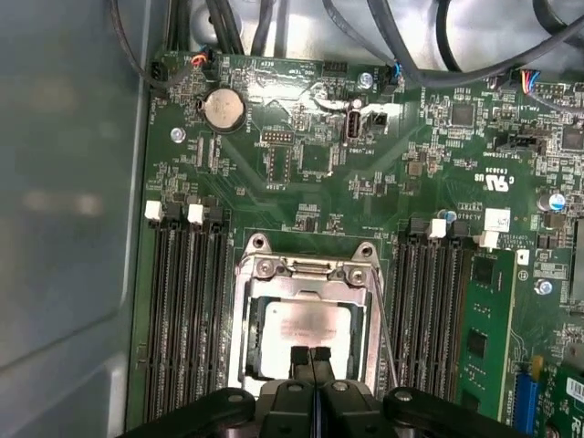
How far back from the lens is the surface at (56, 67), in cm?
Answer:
11.9 centimetres, roughly.
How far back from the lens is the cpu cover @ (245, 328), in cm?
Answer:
18.5 centimetres, roughly.
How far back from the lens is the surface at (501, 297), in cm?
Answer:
15.6 centimetres, roughly.
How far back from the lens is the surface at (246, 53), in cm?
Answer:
20.3 centimetres, roughly.
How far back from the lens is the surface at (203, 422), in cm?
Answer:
9.4 centimetres, roughly.
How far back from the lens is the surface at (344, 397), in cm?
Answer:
10.8 centimetres, roughly.
